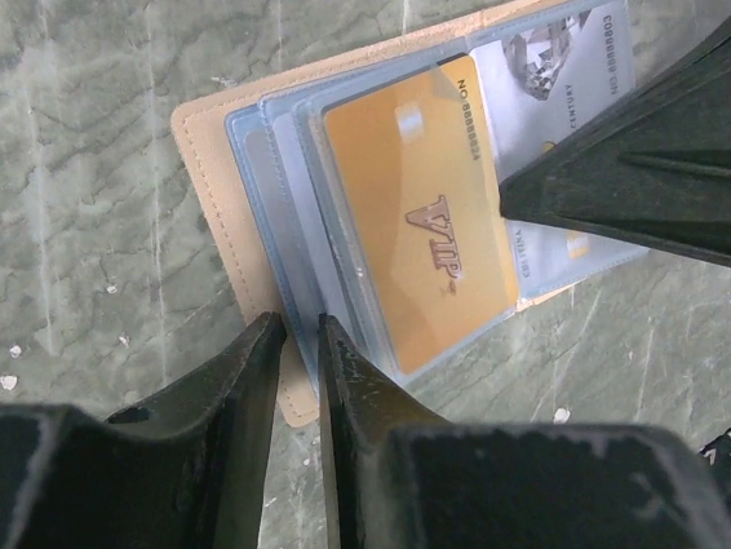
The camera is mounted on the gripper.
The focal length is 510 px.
(1) The gold VIP card at pixel (411,141) length? [cm]
Solution: ~9 cm
(2) Quick one: depth of the gold VIP card at pixel (411,141)? [cm]
Solution: ~15 cm
